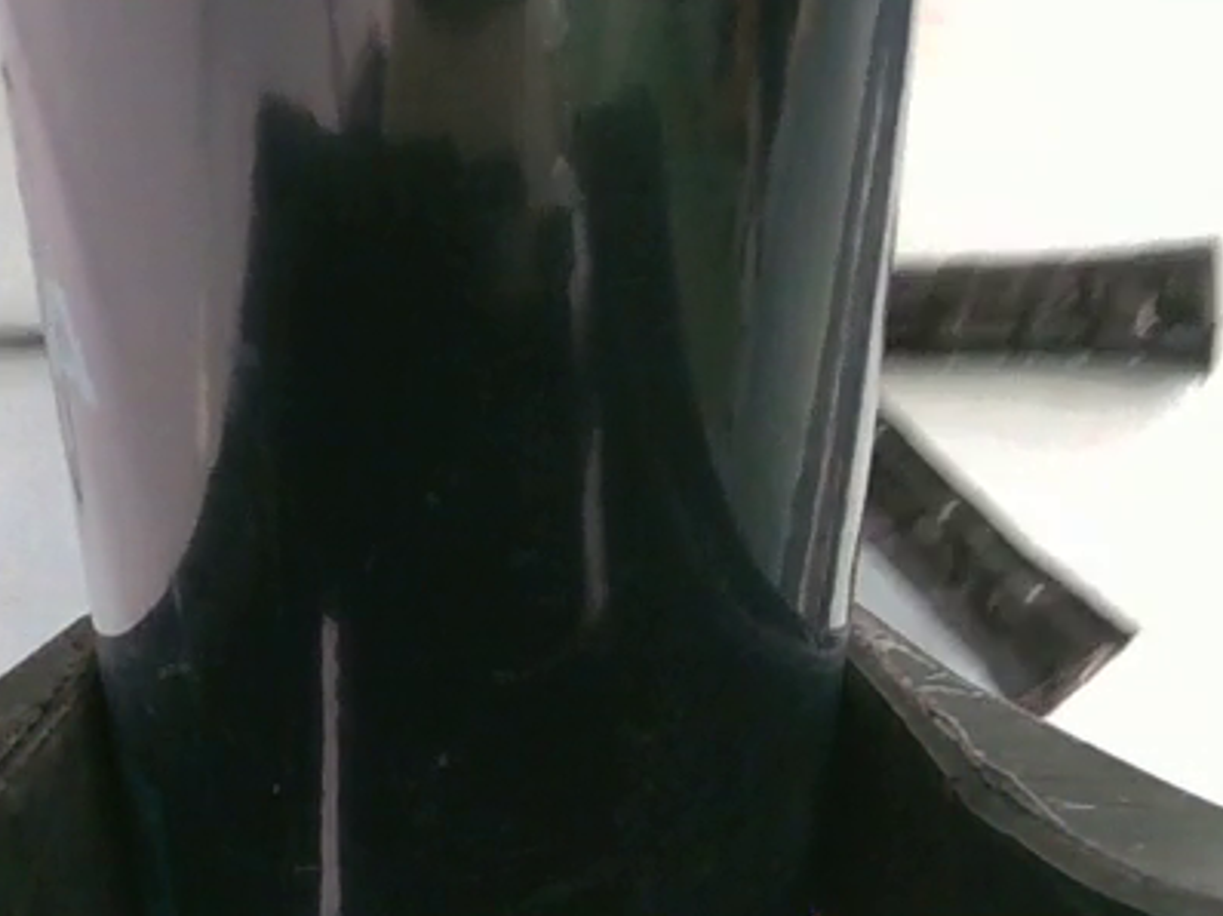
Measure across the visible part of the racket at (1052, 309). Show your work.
Physical size ≈ 2.4 cm
Edge pixels: (1052, 256), (1052, 361)
Size in the image = 361 - 256 = 105 px
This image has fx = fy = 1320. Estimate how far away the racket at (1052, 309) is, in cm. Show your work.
Depth = focal length · physical size / size in the image = 1320 · 2.4 / 105 = 30.2 cm
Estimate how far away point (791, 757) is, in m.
0.10
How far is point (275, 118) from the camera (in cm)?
7.0
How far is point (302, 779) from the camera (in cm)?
9.2
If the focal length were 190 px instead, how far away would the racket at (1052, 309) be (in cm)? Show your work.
Depth = focal length · physical size / size in the image = 190 · 2.4 / 105 = 4.3 cm
